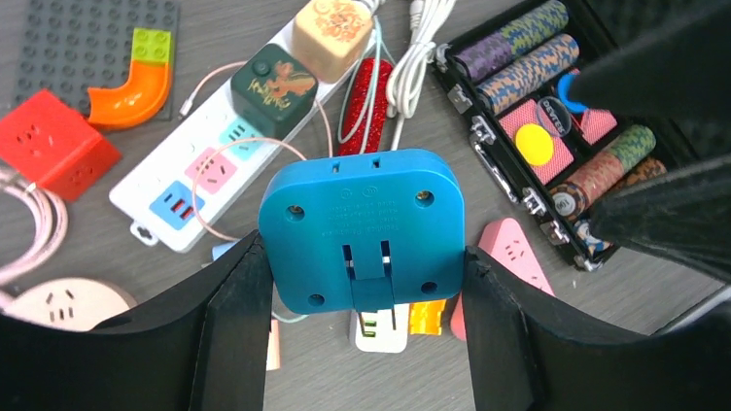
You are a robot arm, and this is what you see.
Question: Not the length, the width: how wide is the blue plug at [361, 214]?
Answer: 2.5 inches

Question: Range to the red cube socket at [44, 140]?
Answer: 12.7 inches

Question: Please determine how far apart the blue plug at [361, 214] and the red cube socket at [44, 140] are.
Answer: 12.8 inches

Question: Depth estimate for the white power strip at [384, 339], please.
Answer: 15.3 inches

